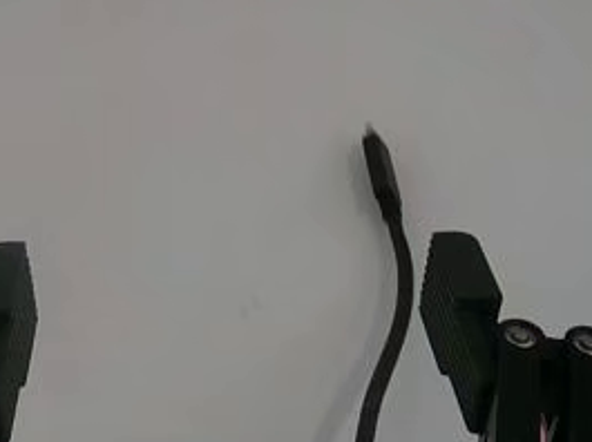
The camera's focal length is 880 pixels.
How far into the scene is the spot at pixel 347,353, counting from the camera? The depth is 0.28 metres.
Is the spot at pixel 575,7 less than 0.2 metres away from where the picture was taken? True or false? False
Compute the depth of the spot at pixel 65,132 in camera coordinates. It's roughly 0.36 metres from the lens.
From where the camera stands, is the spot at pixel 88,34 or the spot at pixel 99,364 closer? The spot at pixel 99,364.
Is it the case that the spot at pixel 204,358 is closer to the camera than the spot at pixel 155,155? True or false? True
